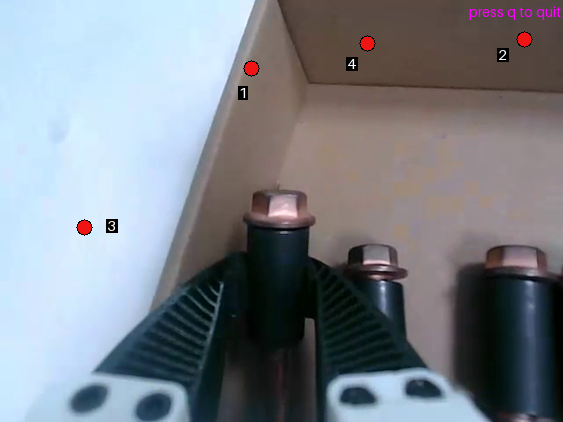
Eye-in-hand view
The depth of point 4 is 17 centimetres.
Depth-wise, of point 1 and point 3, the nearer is point 1.
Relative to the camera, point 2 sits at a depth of 15 centimetres.
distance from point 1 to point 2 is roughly 10 centimetres
